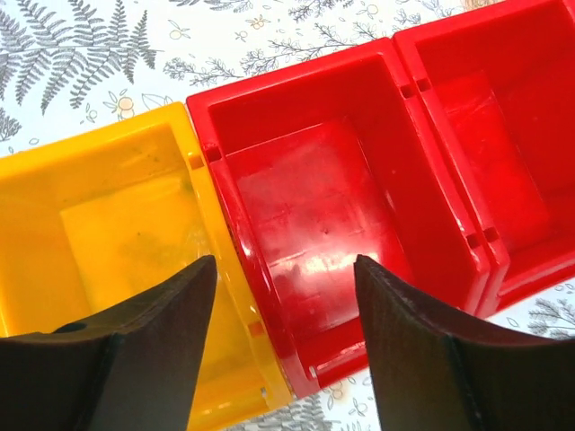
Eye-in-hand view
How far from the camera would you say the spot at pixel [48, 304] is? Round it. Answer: approx. 19 centimeters
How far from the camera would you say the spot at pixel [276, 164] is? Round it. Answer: approx. 26 centimeters
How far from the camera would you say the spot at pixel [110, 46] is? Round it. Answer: approx. 26 centimeters
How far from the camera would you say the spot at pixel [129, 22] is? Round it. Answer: approx. 27 centimeters
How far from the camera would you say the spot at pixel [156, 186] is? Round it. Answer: approx. 25 centimeters
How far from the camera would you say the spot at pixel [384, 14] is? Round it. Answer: approx. 29 centimeters
